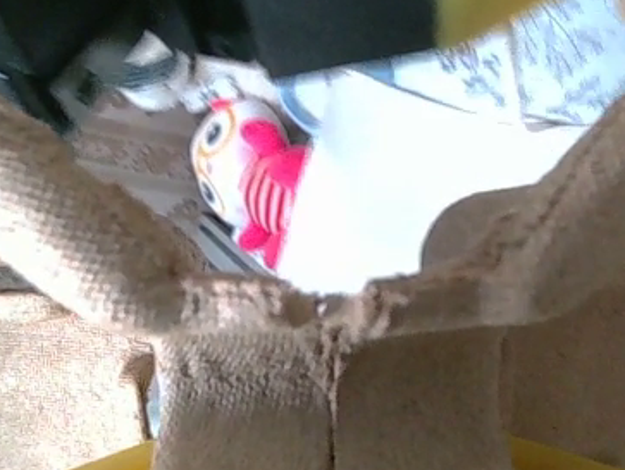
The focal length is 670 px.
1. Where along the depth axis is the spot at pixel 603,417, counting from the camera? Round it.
That's 10 centimetres.
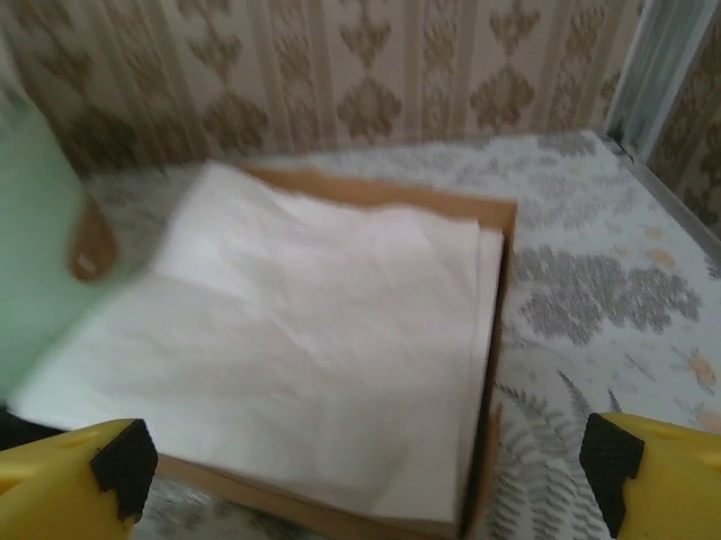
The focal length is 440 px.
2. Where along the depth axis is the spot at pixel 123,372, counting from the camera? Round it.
That's 21 centimetres.
